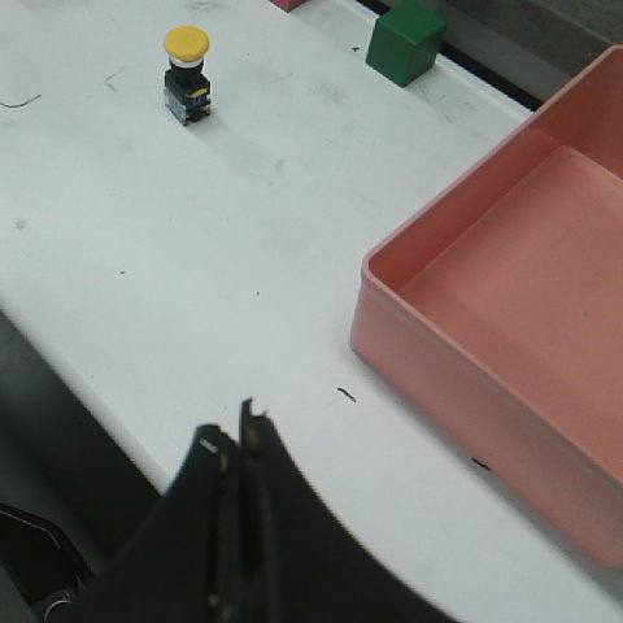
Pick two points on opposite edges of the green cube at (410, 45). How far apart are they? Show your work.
Real size: about 6.4 cm
Edges: (375, 26), (433, 58)
Apparent size = sqrt((433 - 375)^2 + (58 - 26)^2) = 66 px
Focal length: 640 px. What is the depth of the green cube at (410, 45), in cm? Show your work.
Distance from the camera = focal length * real size / apparent size = 640 * 6.4 / 66 = 62.1 cm
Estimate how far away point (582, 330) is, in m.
0.478
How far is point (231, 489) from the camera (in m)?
0.091
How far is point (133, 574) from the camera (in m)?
0.069
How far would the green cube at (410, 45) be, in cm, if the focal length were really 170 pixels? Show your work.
Distance from the camera = focal length * real size / apparent size = 170 * 6.4 / 66 = 16.5 cm
